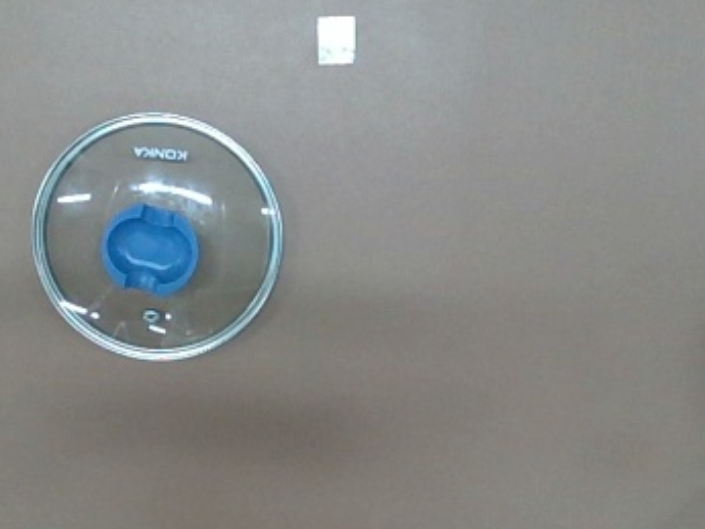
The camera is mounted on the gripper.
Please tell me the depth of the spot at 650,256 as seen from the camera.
That's 23.0 inches.
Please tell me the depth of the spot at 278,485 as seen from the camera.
That's 23.1 inches.
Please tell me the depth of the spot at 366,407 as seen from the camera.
That's 22.9 inches.
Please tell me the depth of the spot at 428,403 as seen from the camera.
That's 23.1 inches.
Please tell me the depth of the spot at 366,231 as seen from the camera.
That's 21.9 inches.
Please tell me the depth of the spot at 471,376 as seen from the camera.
That's 23.1 inches.
